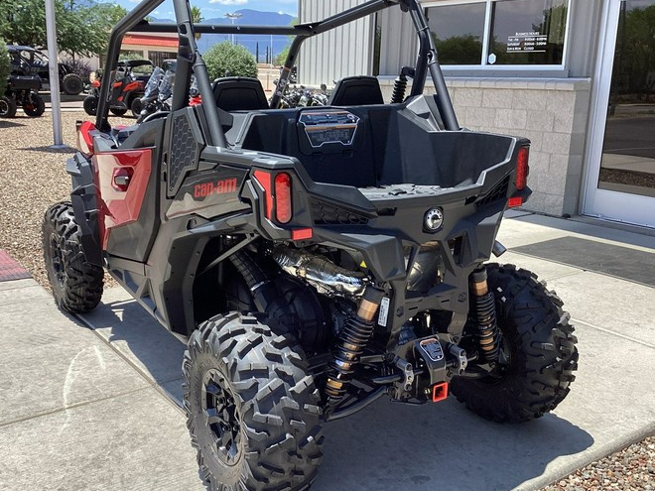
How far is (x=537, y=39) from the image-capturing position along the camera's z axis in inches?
347

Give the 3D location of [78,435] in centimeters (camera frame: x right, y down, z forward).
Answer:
(-119, 91, 341)

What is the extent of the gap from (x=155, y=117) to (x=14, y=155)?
9.49 meters

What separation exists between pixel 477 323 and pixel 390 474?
2.51ft

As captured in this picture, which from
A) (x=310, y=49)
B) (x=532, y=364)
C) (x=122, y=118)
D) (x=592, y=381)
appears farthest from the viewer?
(x=122, y=118)

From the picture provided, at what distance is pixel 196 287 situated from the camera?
12.2 feet

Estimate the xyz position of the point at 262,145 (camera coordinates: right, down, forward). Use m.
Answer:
(-0.30, -0.46, 3.34)

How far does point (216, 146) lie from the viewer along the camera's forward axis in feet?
9.69

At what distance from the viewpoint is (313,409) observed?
266cm

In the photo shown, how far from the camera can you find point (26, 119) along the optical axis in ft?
60.9

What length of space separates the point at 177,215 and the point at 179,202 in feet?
0.24

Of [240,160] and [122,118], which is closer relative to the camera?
[240,160]

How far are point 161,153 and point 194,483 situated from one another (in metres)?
1.54

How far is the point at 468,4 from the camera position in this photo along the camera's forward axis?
31.8ft

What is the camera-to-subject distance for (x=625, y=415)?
3.77 meters

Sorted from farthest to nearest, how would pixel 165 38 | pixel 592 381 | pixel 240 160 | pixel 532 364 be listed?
1. pixel 165 38
2. pixel 592 381
3. pixel 532 364
4. pixel 240 160

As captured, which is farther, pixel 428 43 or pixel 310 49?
pixel 310 49

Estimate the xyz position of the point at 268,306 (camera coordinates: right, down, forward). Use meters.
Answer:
(-0.26, 0.27, 3.20)

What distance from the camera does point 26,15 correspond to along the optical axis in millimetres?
31214

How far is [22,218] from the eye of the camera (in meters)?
7.93

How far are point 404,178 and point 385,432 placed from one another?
1.26m

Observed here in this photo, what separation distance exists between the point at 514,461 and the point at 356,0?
10.0m

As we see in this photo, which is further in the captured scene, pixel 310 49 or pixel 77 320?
pixel 310 49
